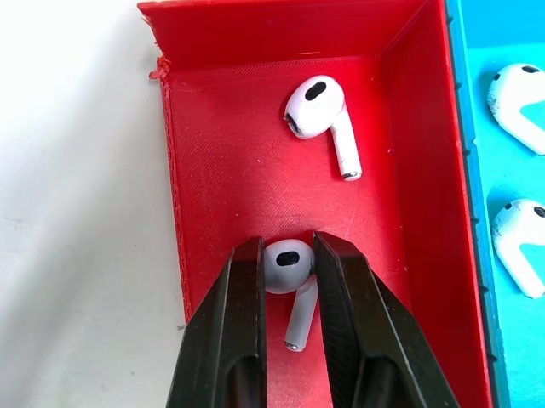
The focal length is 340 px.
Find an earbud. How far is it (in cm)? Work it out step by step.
Pixel: (517, 87)
Edge pixels: (516, 64), (516, 138)
Size in pixels = 138 - 64 = 74 px
Physical size ≈ 2.6 cm
Distance from the camera = focal length · physical size / size in pixels = 340 · 2.6 / 74 = 11.9 cm
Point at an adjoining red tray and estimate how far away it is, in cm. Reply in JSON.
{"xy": [249, 180], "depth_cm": 11.6}
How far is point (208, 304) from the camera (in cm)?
6.8
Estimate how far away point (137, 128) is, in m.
0.116
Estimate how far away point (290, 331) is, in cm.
10.9
